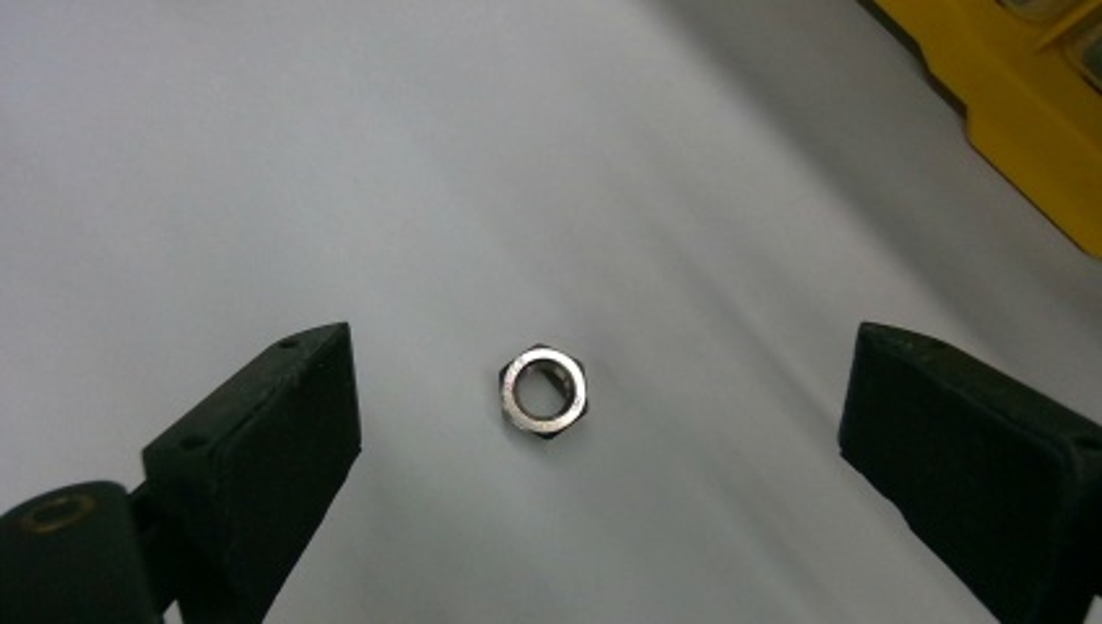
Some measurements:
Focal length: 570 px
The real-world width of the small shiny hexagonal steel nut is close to 2.2 cm.
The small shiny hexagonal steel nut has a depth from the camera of 14.1 cm.
